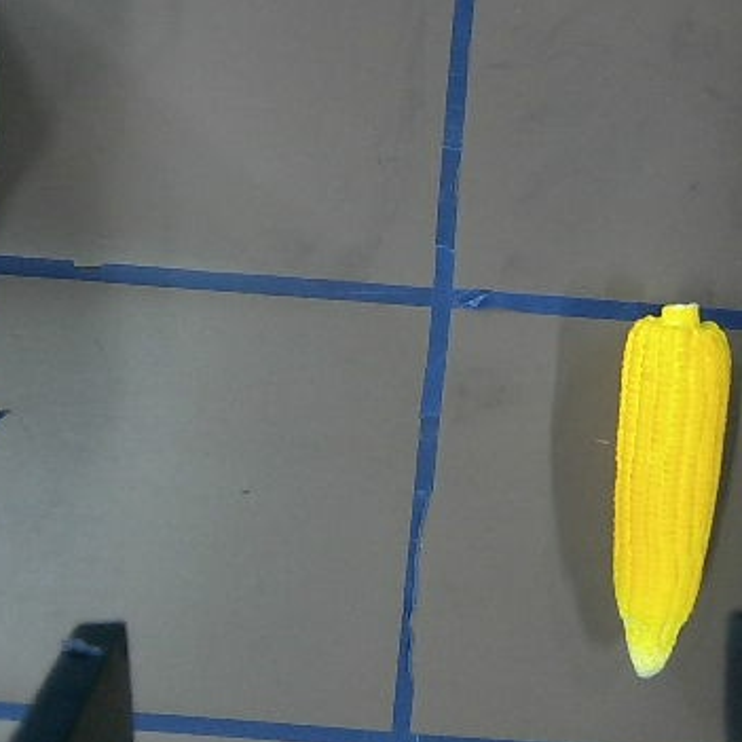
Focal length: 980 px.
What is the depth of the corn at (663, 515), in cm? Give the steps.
Real size ~ 18.5 cm
Edges: (650, 676), (681, 305)
Apparent size = sqrt((681 - 650)**2 + (676 - 305)**2) = 372 px
Depth = focal length * real size / apparent size = 980 * 18.5 / 372 = 48.7 cm
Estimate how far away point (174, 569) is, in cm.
51.0
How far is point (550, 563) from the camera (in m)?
0.509
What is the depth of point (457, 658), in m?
0.512
